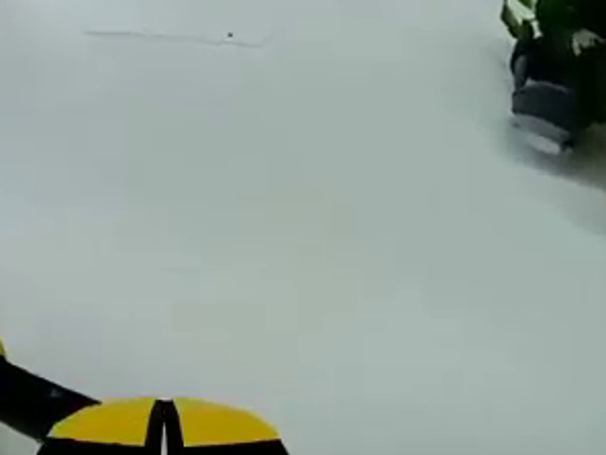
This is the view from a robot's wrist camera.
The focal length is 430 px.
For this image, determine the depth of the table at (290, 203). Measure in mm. Around 370mm
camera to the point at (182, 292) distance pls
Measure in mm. Around 304mm
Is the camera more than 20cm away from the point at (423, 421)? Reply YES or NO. YES
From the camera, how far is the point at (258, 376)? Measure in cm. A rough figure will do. Around 27cm
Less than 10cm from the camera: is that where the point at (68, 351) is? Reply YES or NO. NO
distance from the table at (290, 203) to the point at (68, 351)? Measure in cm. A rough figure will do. Around 22cm
